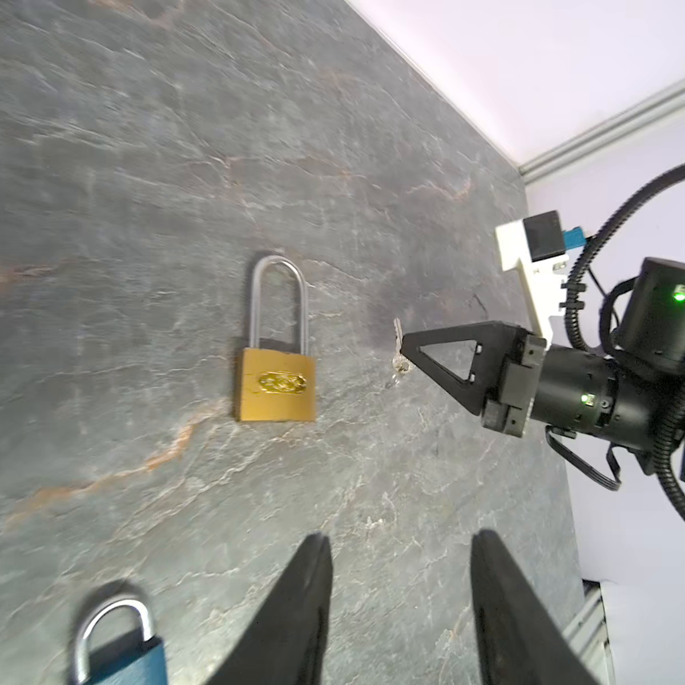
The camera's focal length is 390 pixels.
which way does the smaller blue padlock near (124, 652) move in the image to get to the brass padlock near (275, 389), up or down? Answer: Up.
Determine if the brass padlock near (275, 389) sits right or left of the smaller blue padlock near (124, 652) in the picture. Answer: Right.
